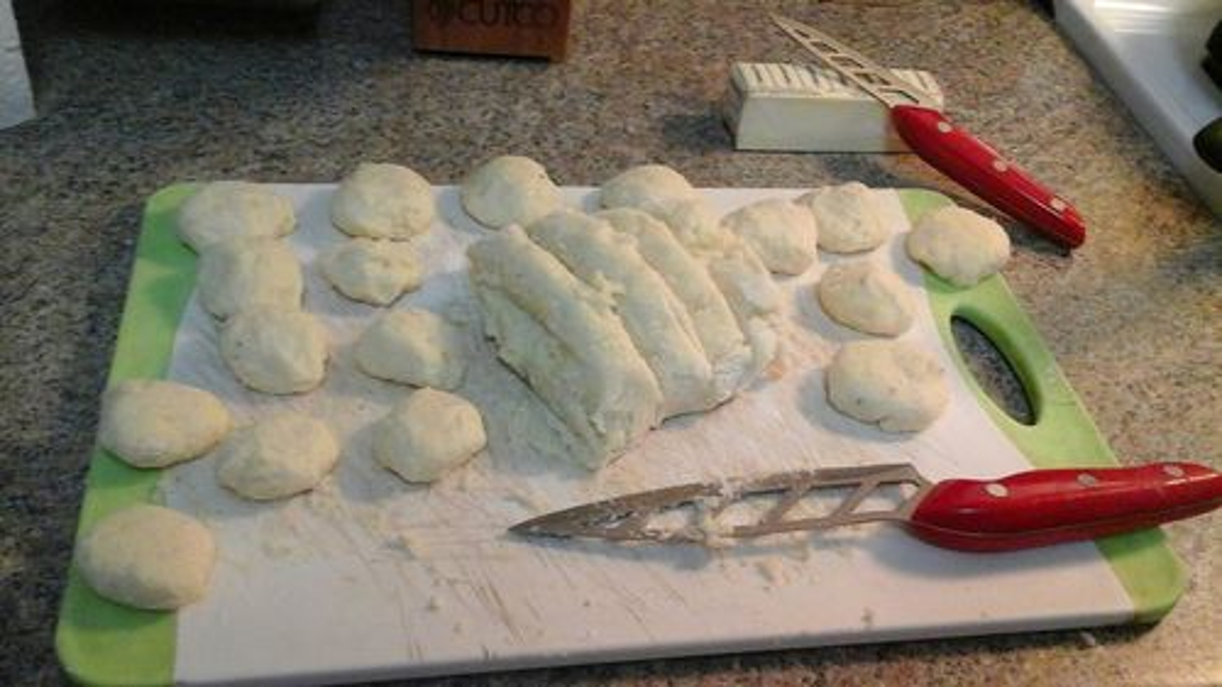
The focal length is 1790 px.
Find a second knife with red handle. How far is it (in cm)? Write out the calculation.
Position in the image: (949, 143)
Edges: (773, 18), (1081, 243)
Apparent size = √((1081 - 773)² + (243 - 18)²) = 381 px
Physical size ≈ 19.3 cm
Distance = focal length × physical size / apparent size = 1790 × 19.3 / 381 = 90.7 cm
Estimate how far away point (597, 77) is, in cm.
97.4
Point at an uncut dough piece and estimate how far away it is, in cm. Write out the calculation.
Position in the image: (565, 345)
Edges: (485, 240), (636, 438)
Apparent size = √((636 - 485)² + (438 - 240)²) = 249 px
Physical size ≈ 10.5 cm
Distance = focal length × physical size / apparent size = 1790 × 10.5 / 249 = 75.5 cm
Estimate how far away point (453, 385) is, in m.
0.766
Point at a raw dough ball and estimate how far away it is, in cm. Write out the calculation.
Position in the image: (147, 558)
Edges: (76, 556), (213, 561)
Apparent size = √((213 - 76)² + (561 - 556)²) = 137 px
Physical size ≈ 5.2 cm
Distance = focal length × physical size / apparent size = 1790 × 5.2 / 137 = 67.9 cm
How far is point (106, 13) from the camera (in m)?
0.946
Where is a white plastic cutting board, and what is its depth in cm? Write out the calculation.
Position in the image: (580, 597)
Edges: (169, 502), (1093, 546)
Apparent size = √((1093 - 169)² + (546 - 502)²) = 925 px
Physical size ≈ 36.9 cm
Distance = focal length × physical size / apparent size = 1790 × 36.9 / 925 = 71.4 cm
